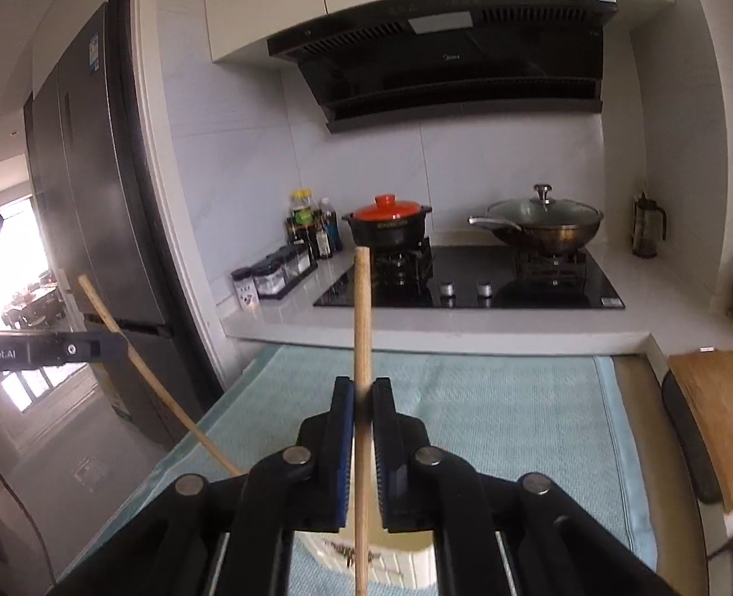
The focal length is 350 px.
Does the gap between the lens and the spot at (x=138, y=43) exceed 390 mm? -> Yes.
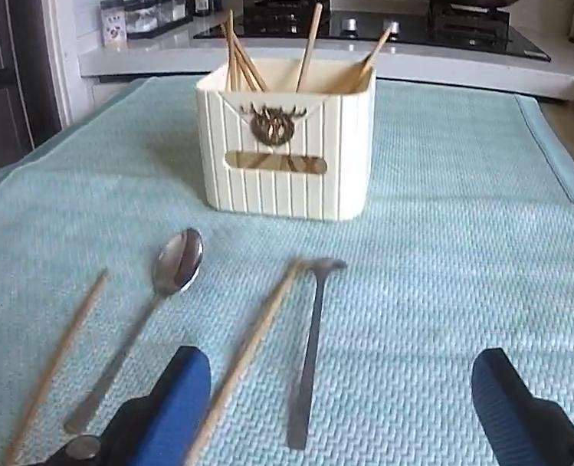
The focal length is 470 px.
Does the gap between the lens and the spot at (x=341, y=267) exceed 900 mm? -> No.
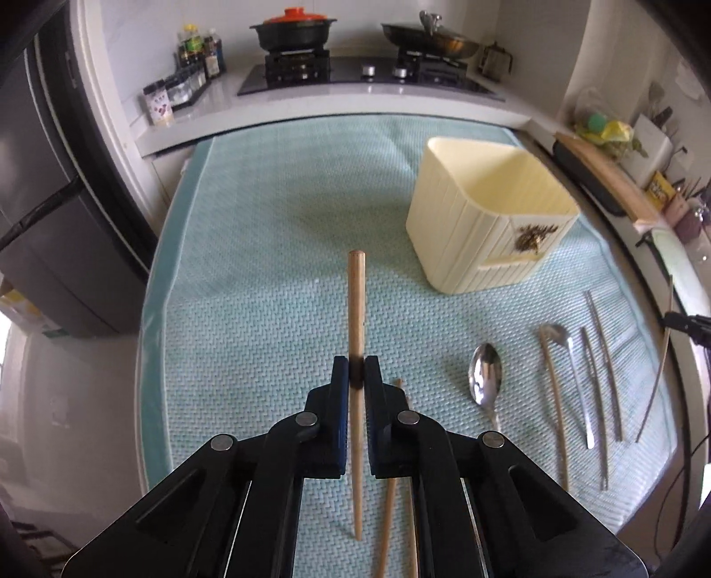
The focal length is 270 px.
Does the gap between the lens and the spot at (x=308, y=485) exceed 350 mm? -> No.
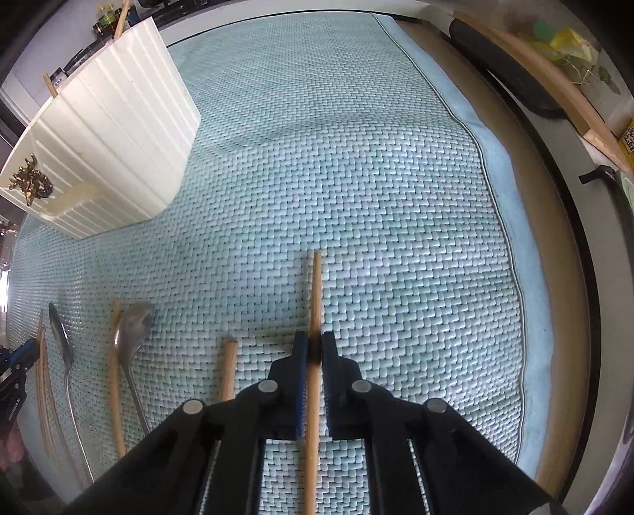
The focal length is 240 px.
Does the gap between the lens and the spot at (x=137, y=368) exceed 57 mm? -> Yes.
